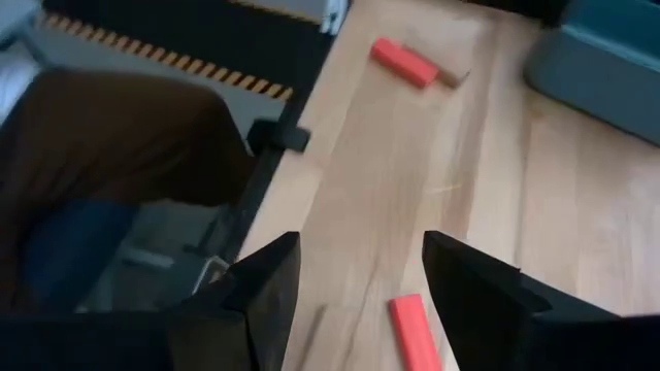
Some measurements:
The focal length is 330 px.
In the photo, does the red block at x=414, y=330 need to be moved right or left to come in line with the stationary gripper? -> left
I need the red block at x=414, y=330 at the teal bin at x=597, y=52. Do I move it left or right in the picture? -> right
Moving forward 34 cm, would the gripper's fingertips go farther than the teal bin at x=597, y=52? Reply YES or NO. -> YES
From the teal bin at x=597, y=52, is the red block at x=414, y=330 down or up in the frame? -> down
